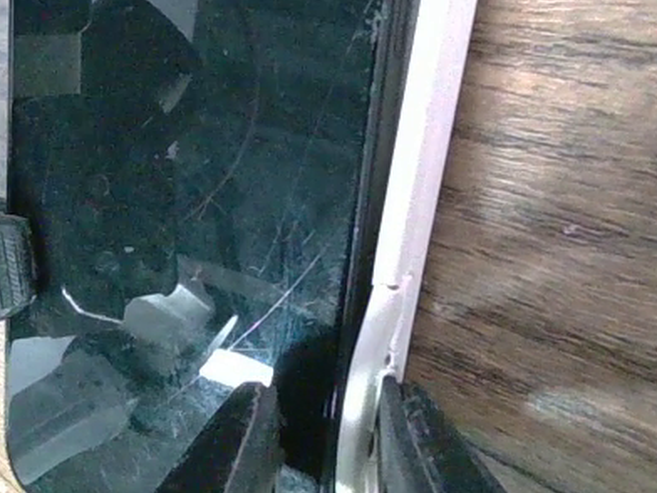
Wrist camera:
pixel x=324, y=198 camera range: 8.8 centimeters
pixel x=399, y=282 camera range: 9.1 centimeters
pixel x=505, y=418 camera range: 9.4 centimeters
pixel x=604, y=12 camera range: 7.5 centimeters
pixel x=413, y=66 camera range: 8.2 centimeters
